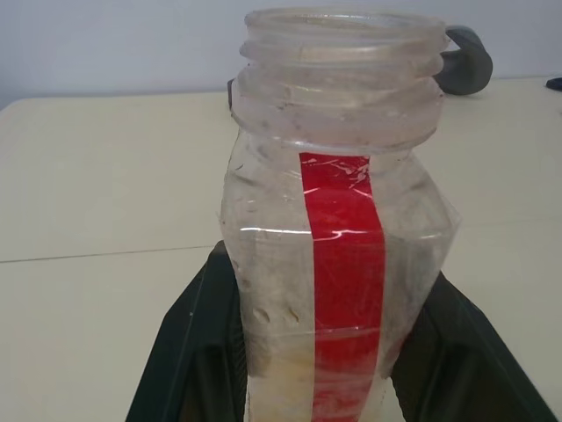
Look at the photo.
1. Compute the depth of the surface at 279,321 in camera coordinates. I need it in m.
0.063 m
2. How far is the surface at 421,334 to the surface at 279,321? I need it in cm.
2.5 cm
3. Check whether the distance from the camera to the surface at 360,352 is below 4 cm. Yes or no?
no
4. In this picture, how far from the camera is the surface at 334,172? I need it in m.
0.067 m
